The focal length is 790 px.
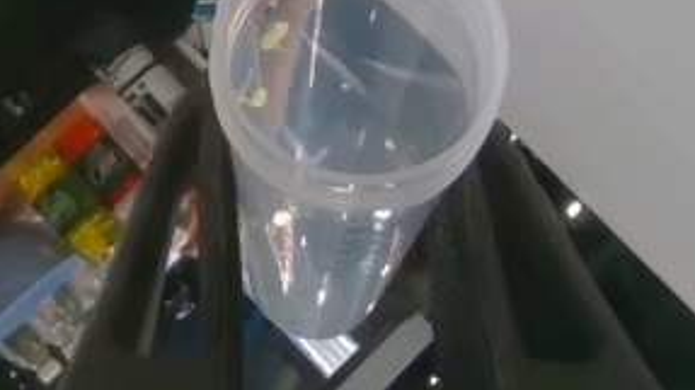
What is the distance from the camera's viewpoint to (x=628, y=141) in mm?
556

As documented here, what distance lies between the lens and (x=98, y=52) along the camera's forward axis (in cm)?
91.4

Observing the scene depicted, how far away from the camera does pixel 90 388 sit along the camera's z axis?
0.254 feet

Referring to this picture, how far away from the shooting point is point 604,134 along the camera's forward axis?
57.1 centimetres

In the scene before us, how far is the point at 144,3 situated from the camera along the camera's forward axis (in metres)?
0.93

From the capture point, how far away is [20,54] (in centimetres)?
88.1

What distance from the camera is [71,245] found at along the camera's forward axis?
918 mm

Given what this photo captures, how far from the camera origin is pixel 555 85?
573mm
